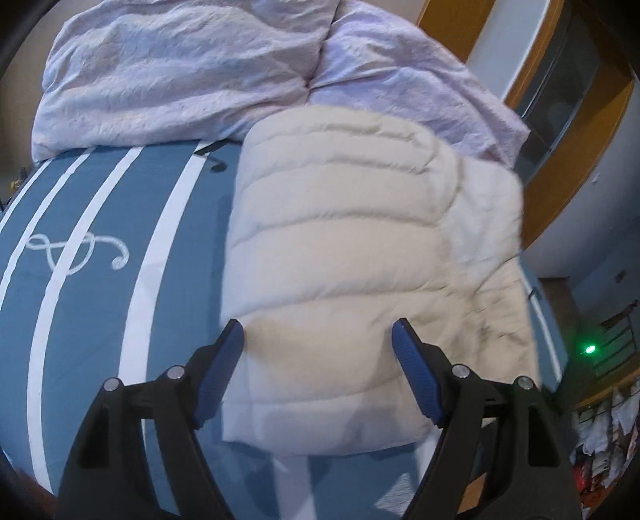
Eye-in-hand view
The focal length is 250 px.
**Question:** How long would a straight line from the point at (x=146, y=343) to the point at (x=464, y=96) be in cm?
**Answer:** 63.2 centimeters

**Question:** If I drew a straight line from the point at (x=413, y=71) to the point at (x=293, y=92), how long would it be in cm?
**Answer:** 22.1 centimeters

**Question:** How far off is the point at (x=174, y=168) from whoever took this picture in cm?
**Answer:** 30.7 centimeters

